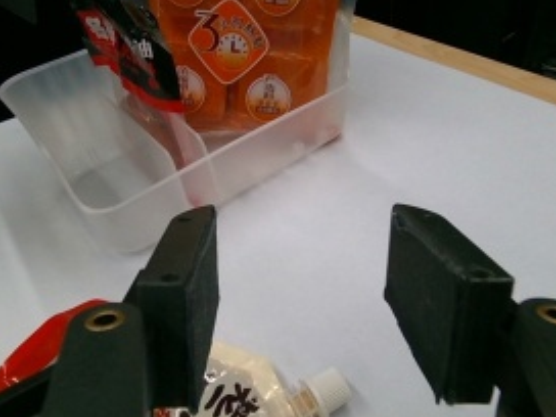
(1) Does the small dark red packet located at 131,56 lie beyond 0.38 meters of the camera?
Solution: No
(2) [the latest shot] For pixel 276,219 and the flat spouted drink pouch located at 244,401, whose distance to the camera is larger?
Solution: pixel 276,219
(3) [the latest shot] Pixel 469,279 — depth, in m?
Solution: 0.071
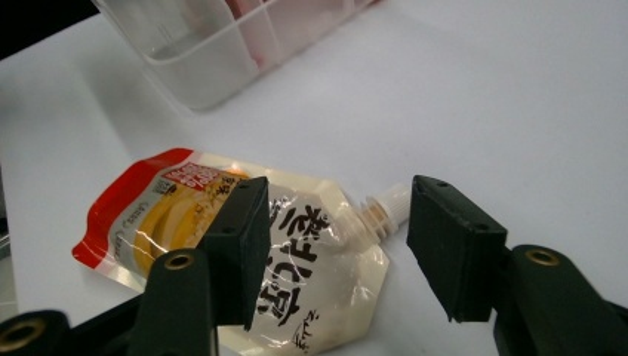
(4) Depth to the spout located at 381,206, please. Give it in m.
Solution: 0.152
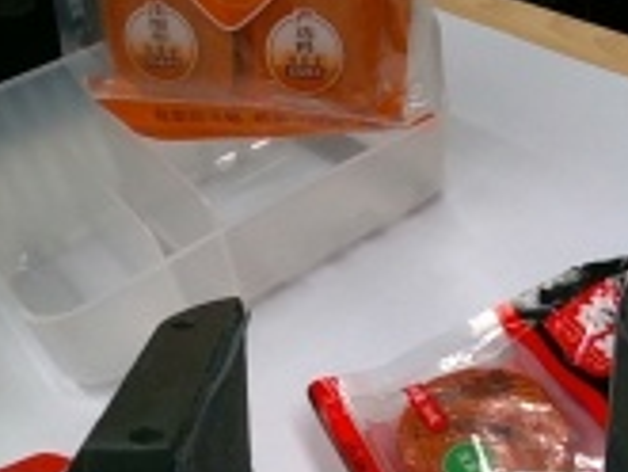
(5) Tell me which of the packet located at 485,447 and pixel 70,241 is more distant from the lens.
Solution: pixel 70,241
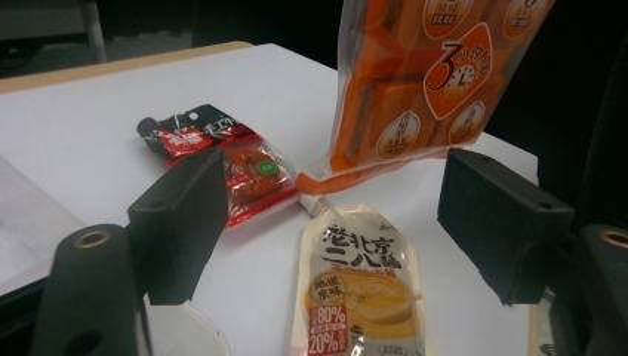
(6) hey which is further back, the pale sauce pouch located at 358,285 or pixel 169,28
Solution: pixel 169,28
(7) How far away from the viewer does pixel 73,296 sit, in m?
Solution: 0.053
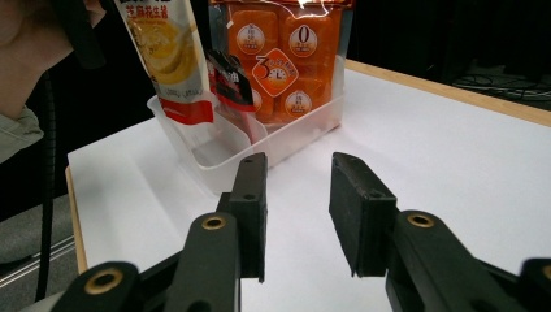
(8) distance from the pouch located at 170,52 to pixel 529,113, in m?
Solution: 0.466
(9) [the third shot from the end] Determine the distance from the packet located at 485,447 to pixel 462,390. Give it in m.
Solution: 0.030
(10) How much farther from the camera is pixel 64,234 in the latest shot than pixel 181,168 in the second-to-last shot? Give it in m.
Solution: 1.167
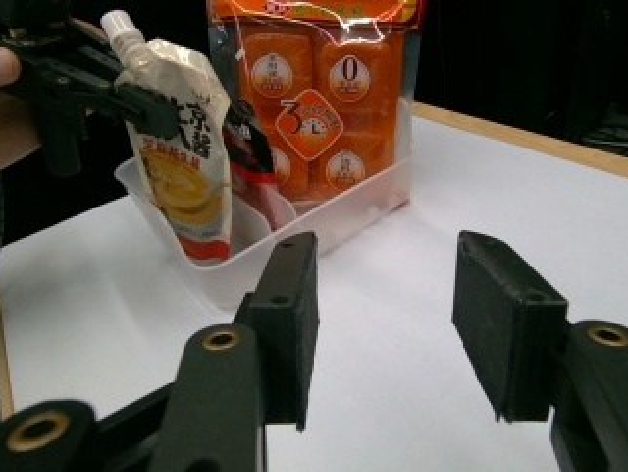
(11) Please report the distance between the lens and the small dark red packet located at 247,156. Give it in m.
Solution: 0.313
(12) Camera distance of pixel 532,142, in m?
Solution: 0.488
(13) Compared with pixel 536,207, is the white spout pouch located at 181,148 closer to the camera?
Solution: Yes
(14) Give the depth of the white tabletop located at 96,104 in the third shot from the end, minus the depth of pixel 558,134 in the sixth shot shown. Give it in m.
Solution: -1.197
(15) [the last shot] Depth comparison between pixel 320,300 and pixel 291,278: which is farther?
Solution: pixel 320,300
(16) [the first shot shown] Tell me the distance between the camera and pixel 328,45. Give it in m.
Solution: 0.337
